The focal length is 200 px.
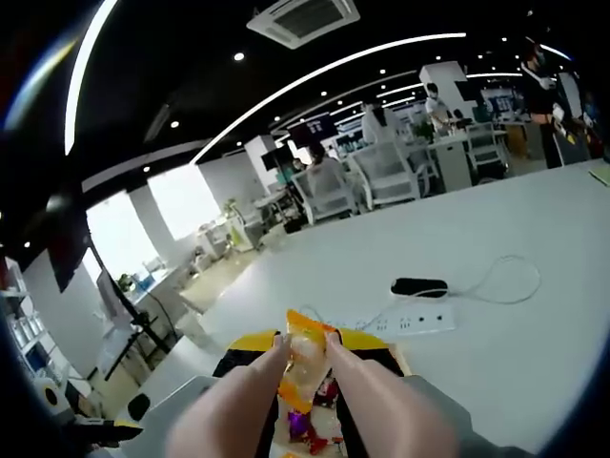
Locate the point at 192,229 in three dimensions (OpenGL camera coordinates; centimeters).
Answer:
(-295.5, 17.5, -449.7)

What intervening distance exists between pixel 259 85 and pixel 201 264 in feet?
13.336

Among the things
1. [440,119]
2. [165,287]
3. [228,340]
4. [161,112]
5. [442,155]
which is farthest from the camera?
[440,119]

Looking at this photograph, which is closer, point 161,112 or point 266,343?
point 266,343

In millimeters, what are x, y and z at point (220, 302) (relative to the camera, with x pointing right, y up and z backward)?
(-324, -244, -664)

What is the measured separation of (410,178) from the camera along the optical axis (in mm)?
1420

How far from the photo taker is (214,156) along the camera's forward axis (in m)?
5.332

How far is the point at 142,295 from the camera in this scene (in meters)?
1.491

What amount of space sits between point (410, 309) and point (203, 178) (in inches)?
231.48

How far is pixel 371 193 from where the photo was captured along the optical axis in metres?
1.729

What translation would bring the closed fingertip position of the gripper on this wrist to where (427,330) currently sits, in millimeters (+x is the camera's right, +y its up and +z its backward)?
(181, -97, -133)

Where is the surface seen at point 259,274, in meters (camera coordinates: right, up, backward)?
(-0.191, -0.147, -0.759)

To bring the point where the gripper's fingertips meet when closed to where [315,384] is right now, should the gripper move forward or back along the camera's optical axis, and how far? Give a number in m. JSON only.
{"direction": "back", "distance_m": 0.027}

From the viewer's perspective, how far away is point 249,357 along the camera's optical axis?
0.075m

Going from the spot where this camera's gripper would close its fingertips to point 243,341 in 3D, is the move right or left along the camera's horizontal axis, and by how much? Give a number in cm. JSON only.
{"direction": "left", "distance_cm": 4.4}

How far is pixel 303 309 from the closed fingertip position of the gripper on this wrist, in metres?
0.353

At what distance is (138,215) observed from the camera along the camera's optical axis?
3382mm

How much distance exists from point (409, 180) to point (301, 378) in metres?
1.650

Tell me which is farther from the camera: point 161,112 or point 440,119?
point 440,119

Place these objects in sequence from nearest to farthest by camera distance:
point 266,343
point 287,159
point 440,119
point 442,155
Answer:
point 266,343
point 442,155
point 440,119
point 287,159

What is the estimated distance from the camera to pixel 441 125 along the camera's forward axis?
2.438m

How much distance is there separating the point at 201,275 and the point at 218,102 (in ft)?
11.978

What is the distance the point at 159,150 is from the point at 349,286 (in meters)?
4.482

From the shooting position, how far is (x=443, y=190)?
7.002 ft

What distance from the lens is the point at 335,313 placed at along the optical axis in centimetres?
40.4

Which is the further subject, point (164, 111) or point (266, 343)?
point (164, 111)

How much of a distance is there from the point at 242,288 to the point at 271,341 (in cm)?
66.8
